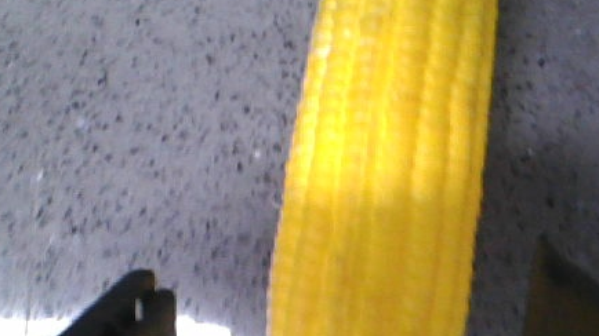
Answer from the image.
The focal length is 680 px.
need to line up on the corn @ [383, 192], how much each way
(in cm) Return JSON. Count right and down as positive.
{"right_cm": 0.8, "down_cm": -0.1}
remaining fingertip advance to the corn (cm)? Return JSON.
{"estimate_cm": 4.6}
